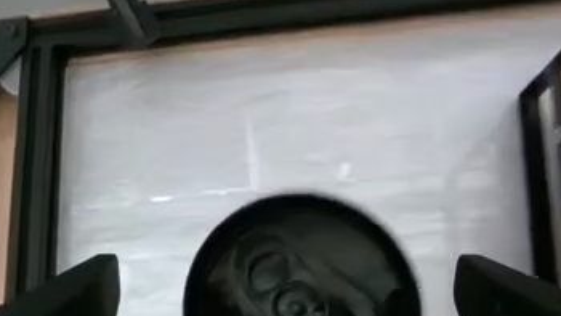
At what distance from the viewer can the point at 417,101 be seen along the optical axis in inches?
11.63

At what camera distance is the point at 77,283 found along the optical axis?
0.085m

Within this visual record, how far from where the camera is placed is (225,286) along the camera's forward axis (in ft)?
0.394

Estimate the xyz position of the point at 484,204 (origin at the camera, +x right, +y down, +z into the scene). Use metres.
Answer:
(0.104, 0.024, 0.276)

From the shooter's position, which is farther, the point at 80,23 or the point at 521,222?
the point at 80,23

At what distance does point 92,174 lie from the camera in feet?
0.961

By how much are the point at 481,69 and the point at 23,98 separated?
0.258m

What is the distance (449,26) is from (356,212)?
219 mm

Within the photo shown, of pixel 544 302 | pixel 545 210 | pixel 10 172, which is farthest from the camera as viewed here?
pixel 10 172

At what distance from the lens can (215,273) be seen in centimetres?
12.1

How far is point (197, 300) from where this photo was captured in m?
0.120

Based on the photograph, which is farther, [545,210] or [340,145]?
[340,145]

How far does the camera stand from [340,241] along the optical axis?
0.397 feet

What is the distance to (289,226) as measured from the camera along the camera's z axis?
12.2 cm

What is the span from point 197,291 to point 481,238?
193mm

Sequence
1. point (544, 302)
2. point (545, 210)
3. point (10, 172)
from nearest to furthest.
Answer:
1. point (544, 302)
2. point (545, 210)
3. point (10, 172)

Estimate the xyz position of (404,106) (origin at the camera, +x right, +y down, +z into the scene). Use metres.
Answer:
(0.068, -0.028, 0.295)

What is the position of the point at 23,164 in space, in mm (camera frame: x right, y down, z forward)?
(-142, 3, 274)

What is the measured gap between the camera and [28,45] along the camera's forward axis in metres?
0.296

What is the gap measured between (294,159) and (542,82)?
0.127m

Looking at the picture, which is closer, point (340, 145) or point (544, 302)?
point (544, 302)

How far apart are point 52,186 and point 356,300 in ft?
0.719

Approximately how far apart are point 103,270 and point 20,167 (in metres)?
0.212
